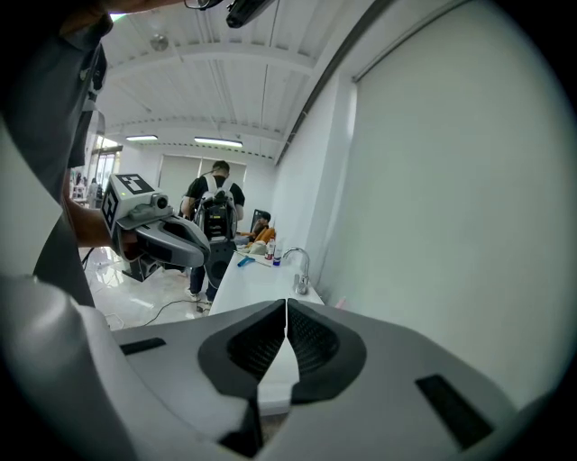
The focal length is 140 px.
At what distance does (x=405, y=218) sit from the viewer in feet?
1.518

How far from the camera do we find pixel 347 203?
34.61 inches

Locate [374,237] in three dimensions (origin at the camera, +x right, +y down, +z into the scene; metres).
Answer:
(0.428, 0.024, 0.619)

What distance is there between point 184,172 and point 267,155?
2892 millimetres

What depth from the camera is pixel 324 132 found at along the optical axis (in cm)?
95.3

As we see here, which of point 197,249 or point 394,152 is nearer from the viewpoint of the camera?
point 197,249

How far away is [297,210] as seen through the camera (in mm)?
1335

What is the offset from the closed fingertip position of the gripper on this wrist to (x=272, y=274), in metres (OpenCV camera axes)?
(-0.108, 0.235, 0.803)

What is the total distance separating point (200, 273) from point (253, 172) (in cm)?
382.3

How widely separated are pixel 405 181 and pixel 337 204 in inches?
20.61

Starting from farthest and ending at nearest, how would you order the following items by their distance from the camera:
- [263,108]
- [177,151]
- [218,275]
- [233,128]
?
[177,151] → [233,128] → [263,108] → [218,275]

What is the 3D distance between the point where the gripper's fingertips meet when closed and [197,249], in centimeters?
11.4

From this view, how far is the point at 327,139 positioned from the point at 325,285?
1.110 m

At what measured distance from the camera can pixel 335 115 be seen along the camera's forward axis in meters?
0.826

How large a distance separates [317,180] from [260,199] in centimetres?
369.5

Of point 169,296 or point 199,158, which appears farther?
point 199,158

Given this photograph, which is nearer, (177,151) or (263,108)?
(263,108)

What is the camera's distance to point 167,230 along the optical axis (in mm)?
161

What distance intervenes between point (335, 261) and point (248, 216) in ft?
12.893

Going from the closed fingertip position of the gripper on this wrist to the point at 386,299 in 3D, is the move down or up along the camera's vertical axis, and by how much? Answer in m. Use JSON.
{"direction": "down", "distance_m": 0.238}

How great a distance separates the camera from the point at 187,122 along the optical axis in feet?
6.888

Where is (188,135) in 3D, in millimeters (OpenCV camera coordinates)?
(-2791, -2699, 2777)

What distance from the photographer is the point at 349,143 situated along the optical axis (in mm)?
888

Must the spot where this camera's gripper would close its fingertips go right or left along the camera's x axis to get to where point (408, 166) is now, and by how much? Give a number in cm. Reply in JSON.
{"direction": "right", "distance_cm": 52.7}

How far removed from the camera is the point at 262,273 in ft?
2.929

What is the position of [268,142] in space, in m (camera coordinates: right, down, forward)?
(-0.548, -2.320, 3.109)

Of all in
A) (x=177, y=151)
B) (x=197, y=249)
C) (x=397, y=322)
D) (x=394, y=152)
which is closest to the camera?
(x=197, y=249)
